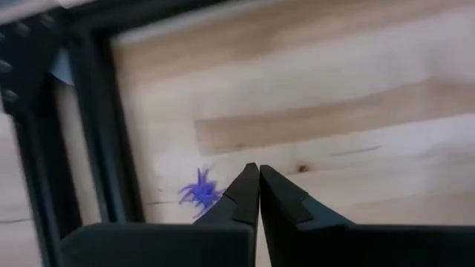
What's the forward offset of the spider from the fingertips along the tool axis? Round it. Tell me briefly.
Roughly 4 cm.
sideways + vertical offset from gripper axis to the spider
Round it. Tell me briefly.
That's 4 cm left and 4 cm down.
